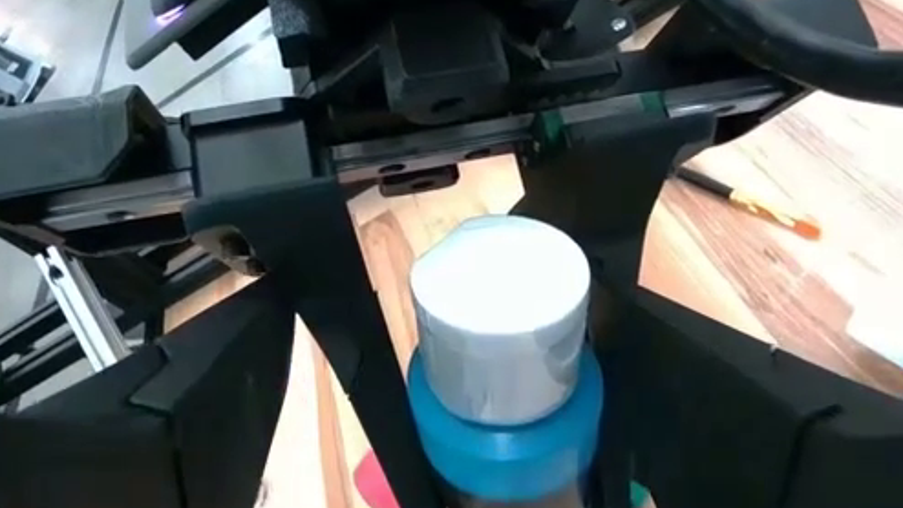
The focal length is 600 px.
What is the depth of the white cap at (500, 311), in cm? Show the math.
Real size ≈ 3.2 cm
Opposite edges: (500, 216), (500, 424)
Apparent size = 424 - 216 = 208 px
Distance = focal length × real size / apparent size = 600 × 3.2 / 208 = 9.2 cm
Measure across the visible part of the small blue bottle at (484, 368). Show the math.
Real size ≈ 3.1 cm
Opposite edges: (408, 368), (598, 368)
Apparent size = 598 - 408 = 190 px
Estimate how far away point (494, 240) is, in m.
0.093
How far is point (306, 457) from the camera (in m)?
0.347
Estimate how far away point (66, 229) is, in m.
0.122
